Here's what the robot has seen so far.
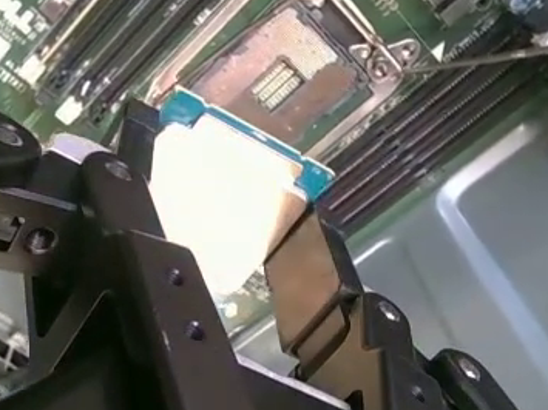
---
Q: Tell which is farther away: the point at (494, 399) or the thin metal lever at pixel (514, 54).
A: The thin metal lever at pixel (514, 54).
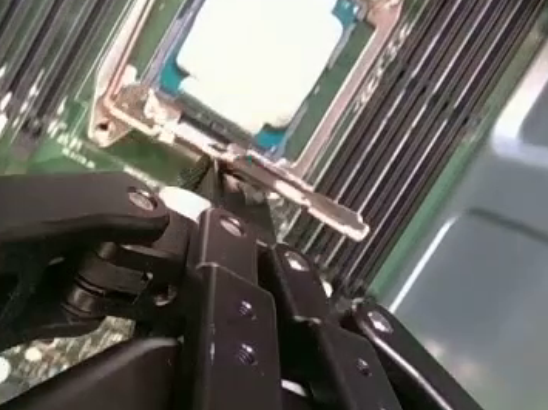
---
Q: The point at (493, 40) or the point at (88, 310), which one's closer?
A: The point at (88, 310).
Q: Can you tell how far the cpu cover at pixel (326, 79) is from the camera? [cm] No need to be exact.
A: About 20cm.
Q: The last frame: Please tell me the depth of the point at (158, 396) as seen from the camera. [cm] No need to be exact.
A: About 8cm.
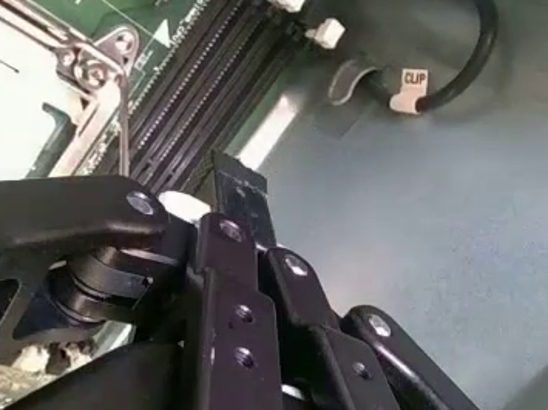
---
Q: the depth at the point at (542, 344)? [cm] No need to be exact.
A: About 15cm.
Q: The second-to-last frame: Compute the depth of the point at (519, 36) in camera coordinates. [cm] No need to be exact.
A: About 22cm.
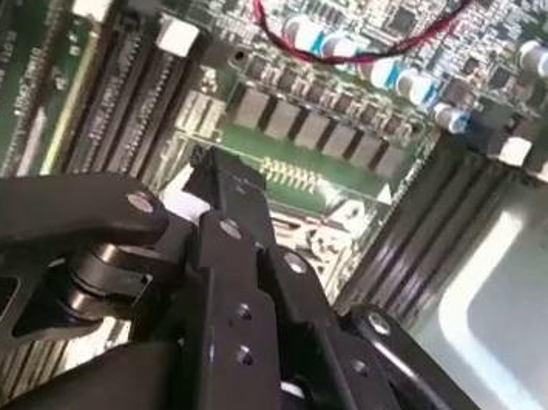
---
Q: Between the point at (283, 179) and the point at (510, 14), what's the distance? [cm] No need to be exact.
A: About 8cm.
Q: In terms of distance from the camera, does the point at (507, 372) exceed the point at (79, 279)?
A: Yes.
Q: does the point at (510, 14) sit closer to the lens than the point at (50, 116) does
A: No.
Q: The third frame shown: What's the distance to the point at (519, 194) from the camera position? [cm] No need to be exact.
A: About 16cm.
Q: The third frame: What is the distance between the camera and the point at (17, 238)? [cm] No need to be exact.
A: About 8cm.
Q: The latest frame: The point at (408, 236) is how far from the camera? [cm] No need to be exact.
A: About 22cm.
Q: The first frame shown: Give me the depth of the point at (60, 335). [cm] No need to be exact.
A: About 9cm.
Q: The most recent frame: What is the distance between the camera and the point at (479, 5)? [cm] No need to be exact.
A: About 18cm.
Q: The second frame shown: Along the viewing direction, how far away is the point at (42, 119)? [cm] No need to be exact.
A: About 17cm.
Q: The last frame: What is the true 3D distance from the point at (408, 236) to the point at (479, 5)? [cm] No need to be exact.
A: About 8cm.
